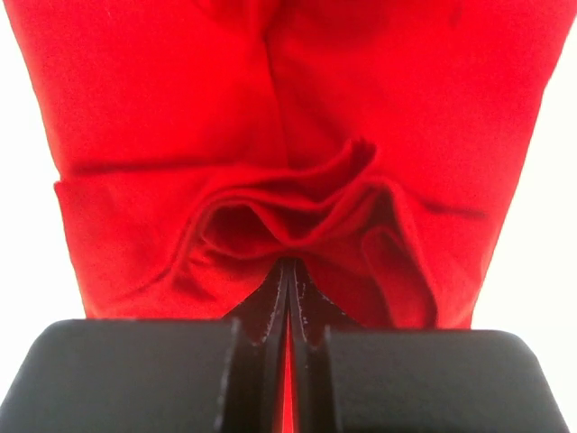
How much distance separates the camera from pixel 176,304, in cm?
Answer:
~14.9 centimeters
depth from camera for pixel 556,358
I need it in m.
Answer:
~0.176 meters
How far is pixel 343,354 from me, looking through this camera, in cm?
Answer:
~3.2 centimeters
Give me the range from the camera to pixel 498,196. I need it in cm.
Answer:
~13.9 centimeters
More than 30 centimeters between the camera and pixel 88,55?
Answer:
Nope
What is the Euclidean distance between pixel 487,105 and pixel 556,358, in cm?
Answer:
~13.7 centimeters
